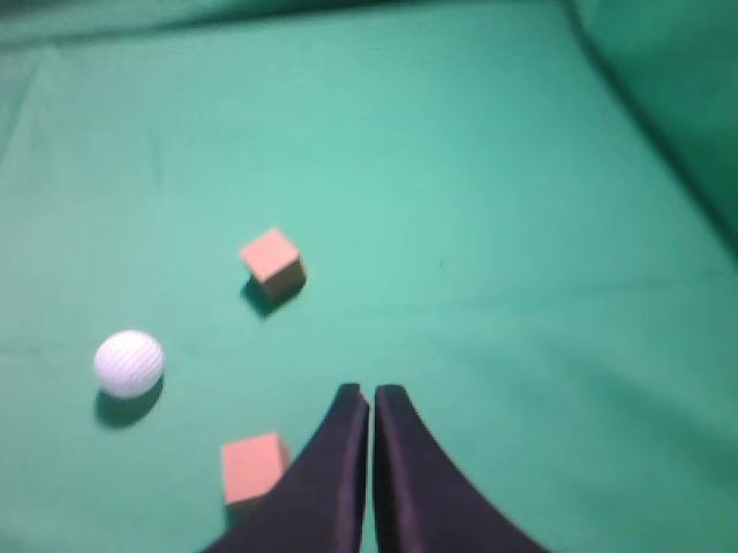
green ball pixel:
not in view
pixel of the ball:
column 127, row 364
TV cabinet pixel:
not found
